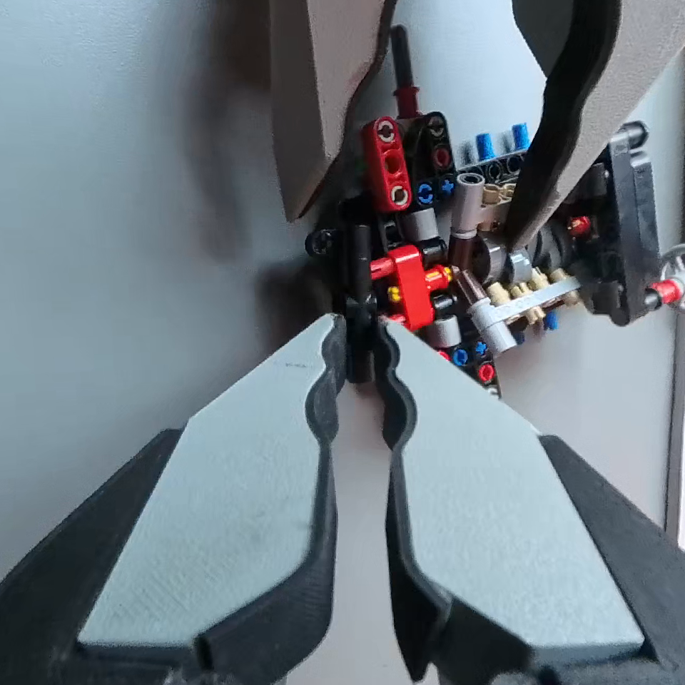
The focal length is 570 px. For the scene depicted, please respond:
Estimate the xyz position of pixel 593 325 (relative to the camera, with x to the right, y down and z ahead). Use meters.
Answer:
(0.100, -0.006, 0.225)

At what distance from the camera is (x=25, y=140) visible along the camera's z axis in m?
0.14

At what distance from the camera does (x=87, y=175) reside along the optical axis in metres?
0.15

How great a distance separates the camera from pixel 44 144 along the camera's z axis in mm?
145

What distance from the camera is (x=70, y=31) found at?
14.5 cm

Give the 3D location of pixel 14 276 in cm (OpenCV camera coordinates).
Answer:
(-8.0, -1.6, 14.5)

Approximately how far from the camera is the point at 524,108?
200mm

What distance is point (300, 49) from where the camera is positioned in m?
0.12

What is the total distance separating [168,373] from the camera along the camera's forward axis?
162 millimetres

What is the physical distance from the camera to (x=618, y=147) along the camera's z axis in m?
0.16

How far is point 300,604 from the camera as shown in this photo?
68 millimetres

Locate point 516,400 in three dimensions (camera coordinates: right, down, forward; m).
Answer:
(0.066, 0.023, 0.214)
